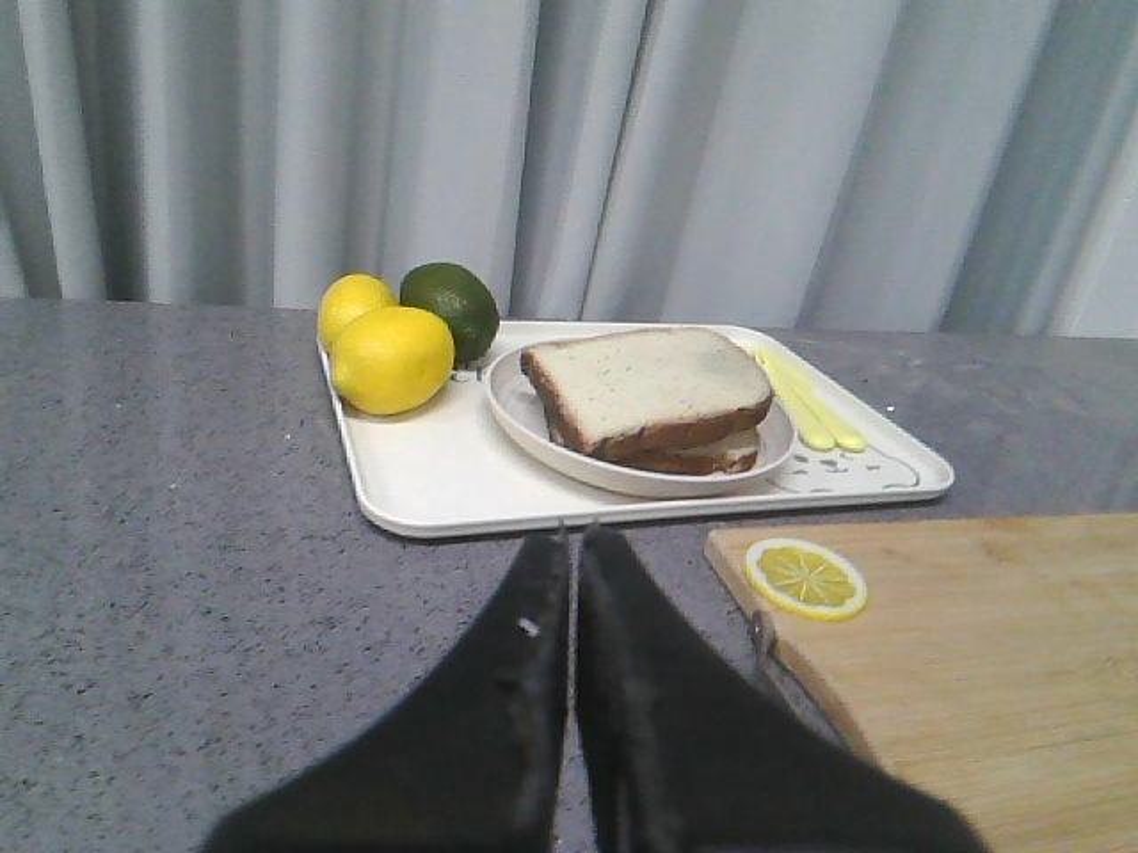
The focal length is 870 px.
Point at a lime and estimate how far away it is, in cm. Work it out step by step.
Pixel: (445, 288)
Endpoints: (418, 267), (490, 345)
Span in pixels = sqrt((490 - 418)^2 + (345 - 267)^2) = 106 px
Actual span: about 7.6 cm
Distance = focal length * actual span / span in pixels = 870 * 7.6 / 106 = 62.4 cm
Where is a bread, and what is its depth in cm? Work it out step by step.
Pixel: (626, 395)
Endpoints: (544, 410), (765, 377)
Span in pixels = sqrt((765 - 544)^2 + (410 - 377)^2) = 223 px
Actual span: about 13.9 cm
Distance = focal length * actual span / span in pixels = 870 * 13.9 / 223 = 54.2 cm
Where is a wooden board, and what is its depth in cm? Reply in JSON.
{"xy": [982, 679], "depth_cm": 37.6}
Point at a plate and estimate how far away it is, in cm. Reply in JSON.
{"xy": [562, 461], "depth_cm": 48.1}
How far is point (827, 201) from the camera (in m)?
0.793
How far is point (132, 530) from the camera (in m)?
0.399
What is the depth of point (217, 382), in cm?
54.5
